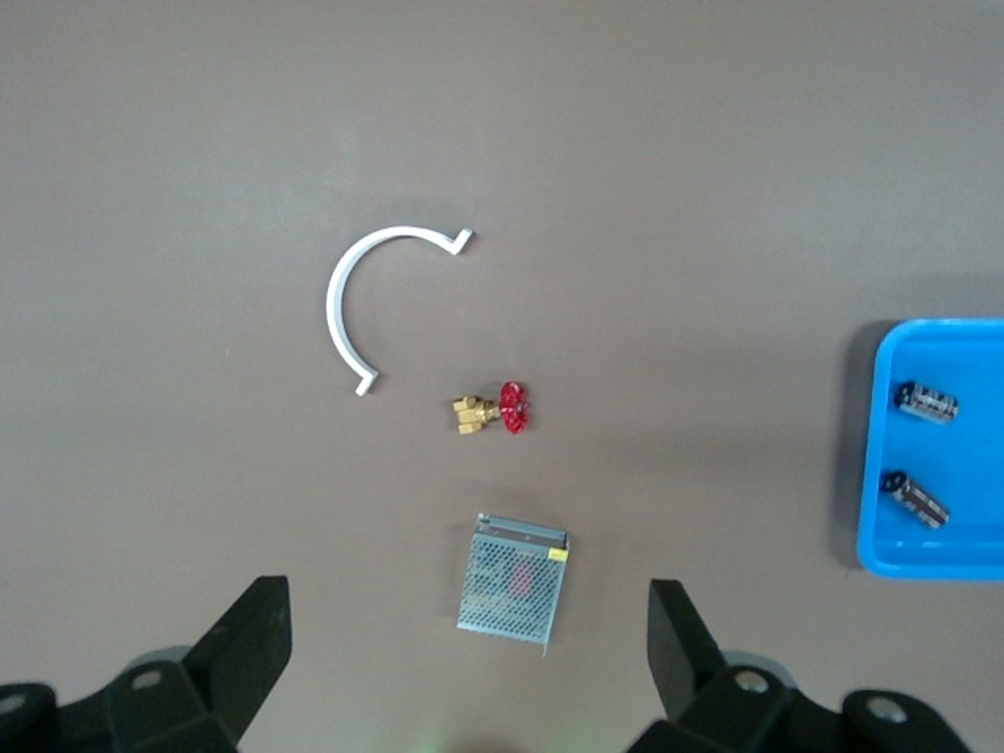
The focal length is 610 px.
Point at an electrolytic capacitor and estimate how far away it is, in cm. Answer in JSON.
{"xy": [901, 487], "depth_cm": 60.2}
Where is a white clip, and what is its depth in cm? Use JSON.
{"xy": [451, 243], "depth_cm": 59.3}
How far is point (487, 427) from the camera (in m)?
0.65
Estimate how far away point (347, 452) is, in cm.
66.0
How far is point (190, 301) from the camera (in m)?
0.64
